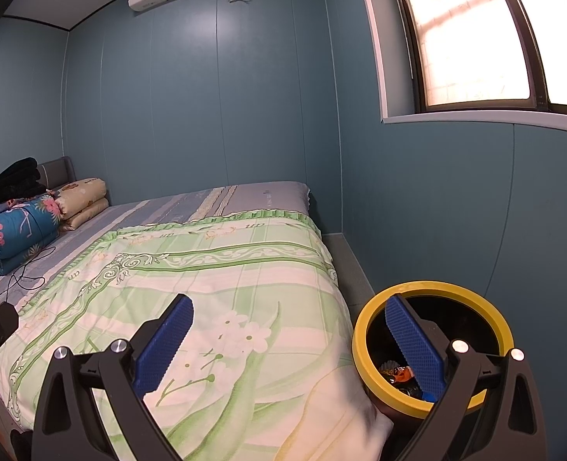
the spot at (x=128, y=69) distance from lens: 1.4m
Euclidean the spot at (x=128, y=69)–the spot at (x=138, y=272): 1.9m
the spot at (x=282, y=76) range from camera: 1.5m
